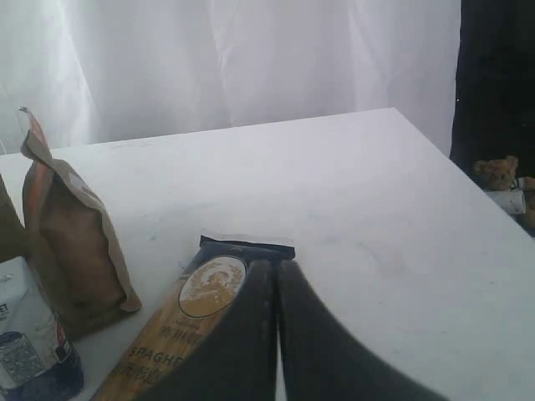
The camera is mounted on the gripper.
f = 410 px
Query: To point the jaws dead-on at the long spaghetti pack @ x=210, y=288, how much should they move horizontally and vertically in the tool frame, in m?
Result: Left 0.047 metres, then down 0.131 metres
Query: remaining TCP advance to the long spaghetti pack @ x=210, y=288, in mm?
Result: About 194 millimetres
